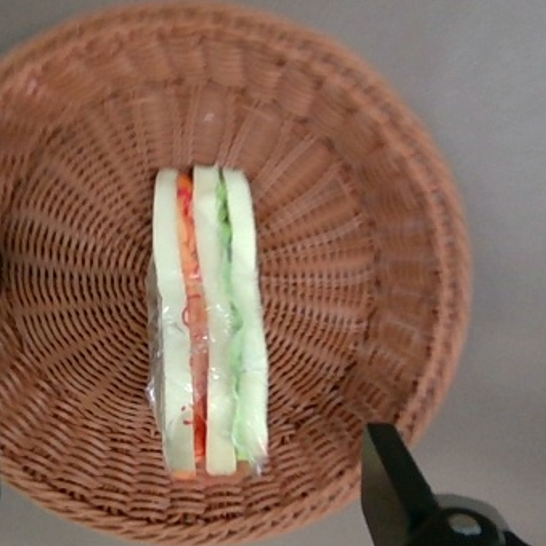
The axial distance from the jaws to the basket @ (20, 259) is 20 centimeters.
The distance separating the sandwich @ (209, 323) from the fingertips is 12 centimeters.
In the photo, the basket @ (20, 259) is found to the left of the gripper.
